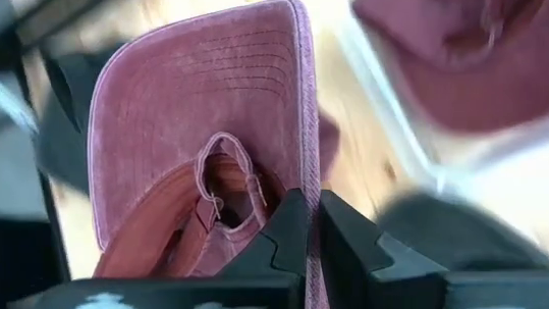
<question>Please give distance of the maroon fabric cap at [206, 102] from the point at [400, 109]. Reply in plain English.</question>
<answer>The point at [400, 109] lies at a distance from the maroon fabric cap at [206, 102] of about 22.1 cm.</answer>
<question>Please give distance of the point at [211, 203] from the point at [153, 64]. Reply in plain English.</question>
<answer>The point at [153, 64] lies at a distance from the point at [211, 203] of about 8.8 cm.</answer>
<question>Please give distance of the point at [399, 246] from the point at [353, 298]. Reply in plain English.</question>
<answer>The point at [353, 298] lies at a distance from the point at [399, 246] of about 1.4 cm.</answer>
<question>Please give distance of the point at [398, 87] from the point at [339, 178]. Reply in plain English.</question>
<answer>The point at [339, 178] lies at a distance from the point at [398, 87] of about 11.3 cm.</answer>
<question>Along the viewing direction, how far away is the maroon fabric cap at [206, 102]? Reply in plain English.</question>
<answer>The estimated depth of the maroon fabric cap at [206, 102] from the camera is 19.3 cm.</answer>
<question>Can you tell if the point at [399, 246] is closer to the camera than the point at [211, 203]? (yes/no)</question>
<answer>yes</answer>
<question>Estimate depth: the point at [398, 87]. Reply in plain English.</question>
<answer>The camera is separated from the point at [398, 87] by 33.7 cm.</answer>
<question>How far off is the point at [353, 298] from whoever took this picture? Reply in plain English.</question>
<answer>Measured from the camera, the point at [353, 298] is 6.7 cm away.</answer>
